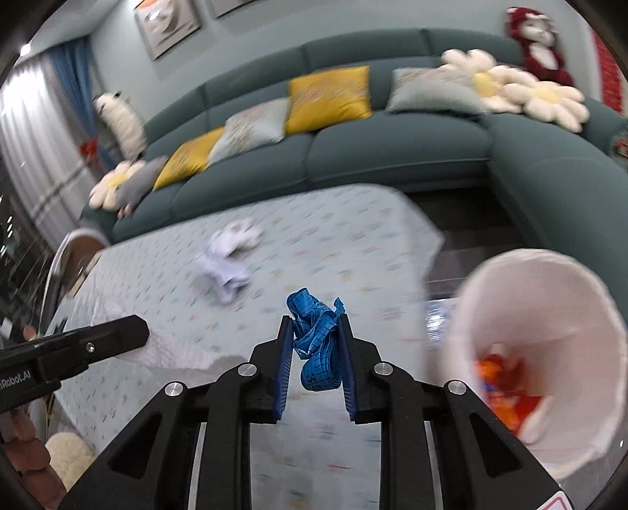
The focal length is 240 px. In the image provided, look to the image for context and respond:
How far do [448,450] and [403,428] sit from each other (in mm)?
18

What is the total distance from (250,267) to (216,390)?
1.008 feet

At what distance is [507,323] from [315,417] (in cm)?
29.5

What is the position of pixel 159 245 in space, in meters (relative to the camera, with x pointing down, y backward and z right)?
(-0.049, -0.544, -0.409)

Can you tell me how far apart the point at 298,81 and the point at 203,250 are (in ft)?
3.673

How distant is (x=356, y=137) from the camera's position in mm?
787

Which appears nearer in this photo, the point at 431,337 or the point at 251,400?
the point at 251,400

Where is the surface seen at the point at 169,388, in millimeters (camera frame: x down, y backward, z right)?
(42, -63, -49)

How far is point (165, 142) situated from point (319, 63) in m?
1.213

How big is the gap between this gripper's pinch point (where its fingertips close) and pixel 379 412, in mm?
68

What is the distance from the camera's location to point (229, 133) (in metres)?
1.040

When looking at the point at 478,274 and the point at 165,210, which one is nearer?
the point at 478,274

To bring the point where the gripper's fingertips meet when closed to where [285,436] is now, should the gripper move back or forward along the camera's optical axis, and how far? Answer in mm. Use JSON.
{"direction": "forward", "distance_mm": 52}

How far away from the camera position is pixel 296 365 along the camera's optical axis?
0.764 feet

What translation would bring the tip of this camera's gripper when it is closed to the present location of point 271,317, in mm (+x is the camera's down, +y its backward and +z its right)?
(28, -156, -54)

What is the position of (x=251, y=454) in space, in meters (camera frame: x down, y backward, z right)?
(0.180, -0.172, -0.061)

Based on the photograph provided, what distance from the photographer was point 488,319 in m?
0.270

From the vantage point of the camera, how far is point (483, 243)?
79.7cm

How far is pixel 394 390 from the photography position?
0.067 m

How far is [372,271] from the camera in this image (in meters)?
0.289

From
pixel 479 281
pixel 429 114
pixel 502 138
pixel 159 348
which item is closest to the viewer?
pixel 159 348

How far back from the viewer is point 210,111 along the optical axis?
126.9 cm

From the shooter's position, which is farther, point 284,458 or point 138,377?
point 138,377

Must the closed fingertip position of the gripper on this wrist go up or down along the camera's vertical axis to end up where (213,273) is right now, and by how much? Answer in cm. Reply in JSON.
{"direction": "up", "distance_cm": 2.4}

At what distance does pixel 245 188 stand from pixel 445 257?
809 millimetres

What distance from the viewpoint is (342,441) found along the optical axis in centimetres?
16.6

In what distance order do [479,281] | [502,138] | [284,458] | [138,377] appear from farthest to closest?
1. [502,138]
2. [138,377]
3. [479,281]
4. [284,458]
